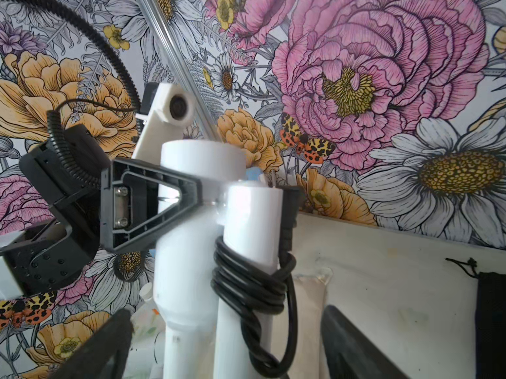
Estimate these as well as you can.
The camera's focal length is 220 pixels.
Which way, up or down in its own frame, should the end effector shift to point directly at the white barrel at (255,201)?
up
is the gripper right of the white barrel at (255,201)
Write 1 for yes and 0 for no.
0
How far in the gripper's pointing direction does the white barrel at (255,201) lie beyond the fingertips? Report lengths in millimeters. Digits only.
44
